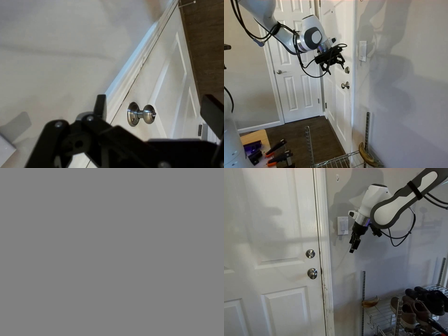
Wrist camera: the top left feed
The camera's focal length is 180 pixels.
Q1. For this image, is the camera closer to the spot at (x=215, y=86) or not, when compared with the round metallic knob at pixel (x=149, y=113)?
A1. no

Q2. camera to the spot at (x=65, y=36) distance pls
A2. Close to 0.312 metres.

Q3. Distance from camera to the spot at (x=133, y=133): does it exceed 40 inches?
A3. no

